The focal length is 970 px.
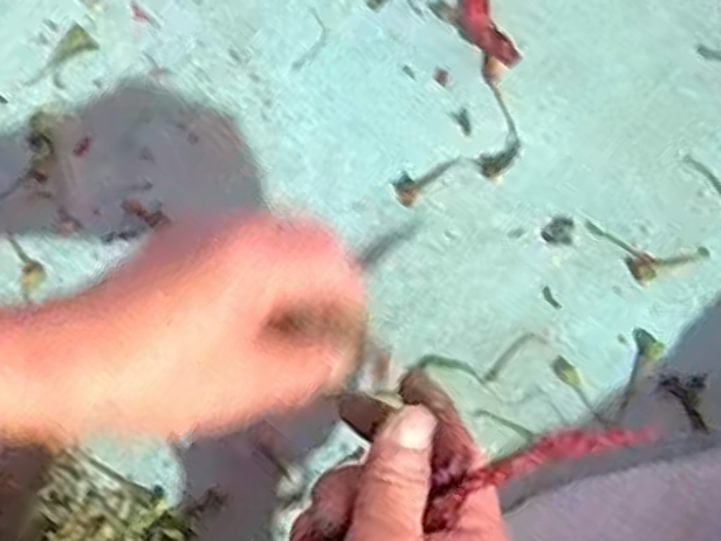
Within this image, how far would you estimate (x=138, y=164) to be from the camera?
1.566ft

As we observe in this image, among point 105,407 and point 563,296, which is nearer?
point 105,407

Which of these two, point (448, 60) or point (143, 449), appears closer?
point (143, 449)

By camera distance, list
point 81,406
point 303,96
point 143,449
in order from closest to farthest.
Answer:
point 81,406, point 143,449, point 303,96

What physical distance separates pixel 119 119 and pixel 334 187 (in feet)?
0.376

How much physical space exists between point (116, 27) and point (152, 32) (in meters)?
0.019

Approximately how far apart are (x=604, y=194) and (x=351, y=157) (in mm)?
129

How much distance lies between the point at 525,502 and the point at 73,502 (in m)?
0.208

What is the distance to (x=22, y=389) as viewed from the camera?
28.9 cm

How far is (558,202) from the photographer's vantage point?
0.494 metres

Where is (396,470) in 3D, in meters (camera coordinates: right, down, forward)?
(0.012, 0.067, 0.326)

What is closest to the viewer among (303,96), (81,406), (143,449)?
(81,406)

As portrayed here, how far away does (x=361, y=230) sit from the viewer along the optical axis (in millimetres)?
480

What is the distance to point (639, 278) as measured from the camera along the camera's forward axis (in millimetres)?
489

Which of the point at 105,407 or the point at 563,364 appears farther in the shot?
the point at 563,364

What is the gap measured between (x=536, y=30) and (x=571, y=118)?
0.165 ft

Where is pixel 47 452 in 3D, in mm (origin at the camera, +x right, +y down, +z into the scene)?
(-145, 84, 440)

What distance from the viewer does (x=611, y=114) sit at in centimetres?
50.6

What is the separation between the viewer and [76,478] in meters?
0.440

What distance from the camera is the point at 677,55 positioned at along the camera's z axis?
0.516 metres

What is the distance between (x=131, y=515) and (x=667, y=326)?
0.894 feet

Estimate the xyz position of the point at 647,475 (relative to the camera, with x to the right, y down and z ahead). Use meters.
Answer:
(0.131, 0.094, 0.457)

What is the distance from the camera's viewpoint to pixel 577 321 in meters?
0.483
